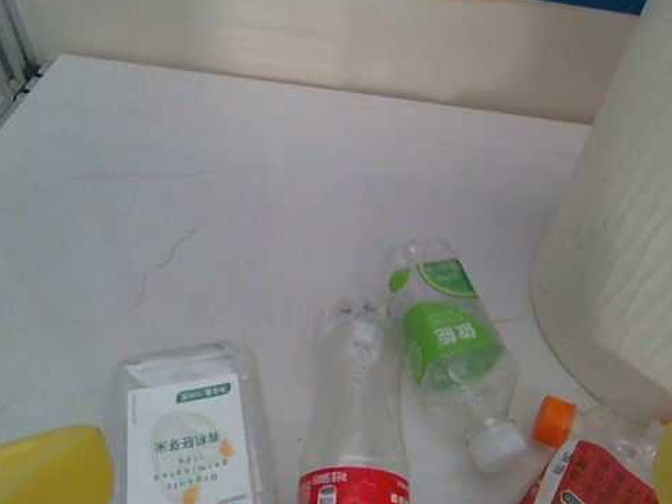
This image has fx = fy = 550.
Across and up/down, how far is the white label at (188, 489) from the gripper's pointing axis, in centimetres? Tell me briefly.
It's 9.6 cm to the left and 15.7 cm down.
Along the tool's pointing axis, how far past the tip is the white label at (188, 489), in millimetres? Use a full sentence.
The approach-axis offset between the TCP and the white label at (188, 489) is 125 mm.
